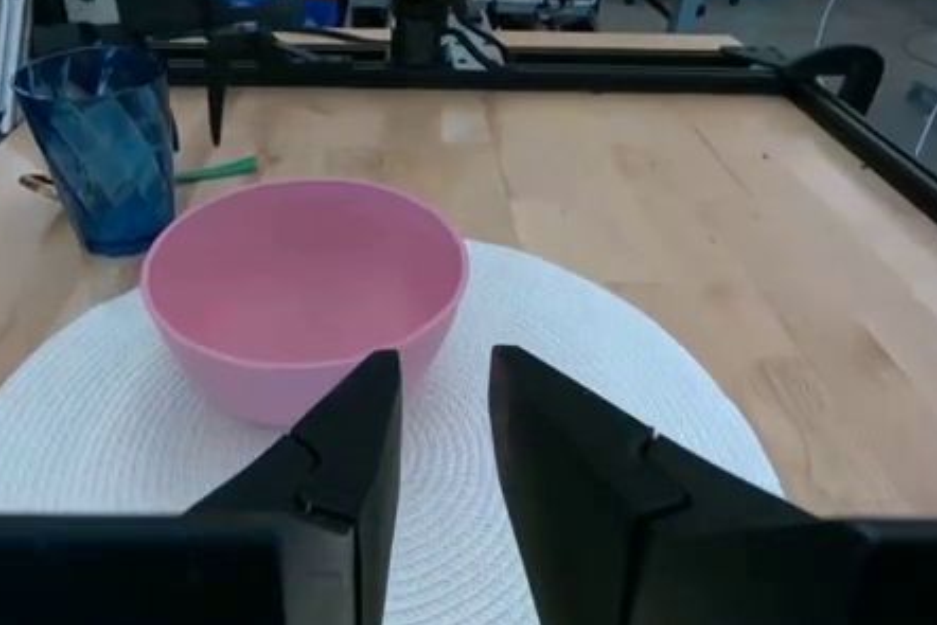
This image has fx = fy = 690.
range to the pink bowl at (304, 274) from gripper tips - 288 mm
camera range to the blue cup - 400 mm
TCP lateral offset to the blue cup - left by 170 mm
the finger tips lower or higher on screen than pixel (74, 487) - higher
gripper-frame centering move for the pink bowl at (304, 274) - left by 52 mm, down by 92 mm
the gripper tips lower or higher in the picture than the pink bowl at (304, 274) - lower
